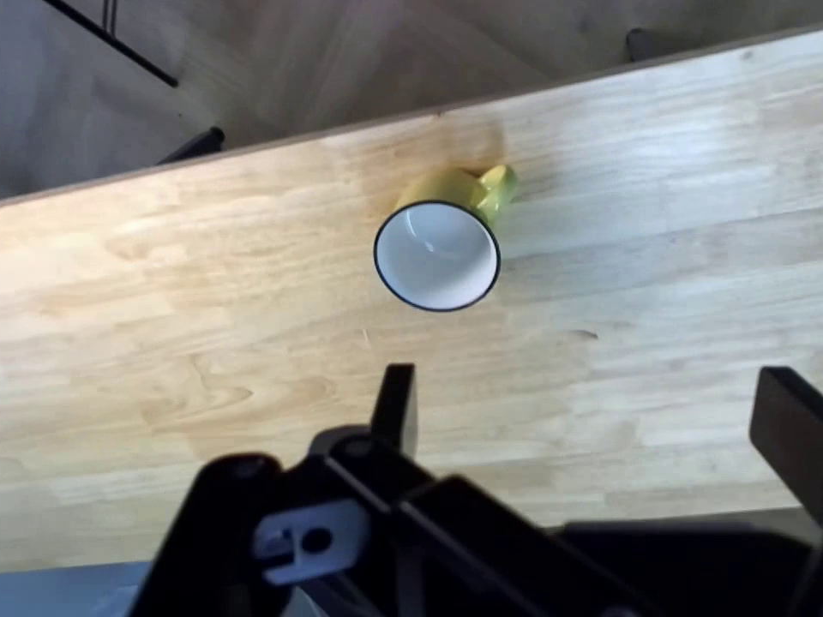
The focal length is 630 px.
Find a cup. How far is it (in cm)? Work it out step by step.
Position in the image: (435, 251)
Endpoints: (426, 309), (454, 169)
Size in pixels = √((454 - 426)² + (309 - 169)²) = 143 px
True size ≈ 11.6 cm
Distance from the camera = focal length · true size / size in pixels = 630 · 11.6 / 143 = 51.1 cm
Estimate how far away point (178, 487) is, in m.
0.782
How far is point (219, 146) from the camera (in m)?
1.254
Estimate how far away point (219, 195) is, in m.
0.556
